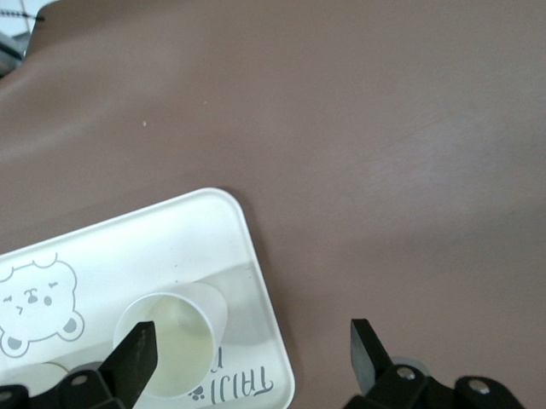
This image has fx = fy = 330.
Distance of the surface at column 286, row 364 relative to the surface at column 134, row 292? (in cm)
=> 16.2
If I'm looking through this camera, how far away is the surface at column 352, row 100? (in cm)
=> 31.0
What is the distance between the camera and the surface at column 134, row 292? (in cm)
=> 32.4
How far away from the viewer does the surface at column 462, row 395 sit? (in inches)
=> 3.6
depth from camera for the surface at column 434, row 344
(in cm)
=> 30.1
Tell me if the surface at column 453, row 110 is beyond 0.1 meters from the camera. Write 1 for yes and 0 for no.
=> 1
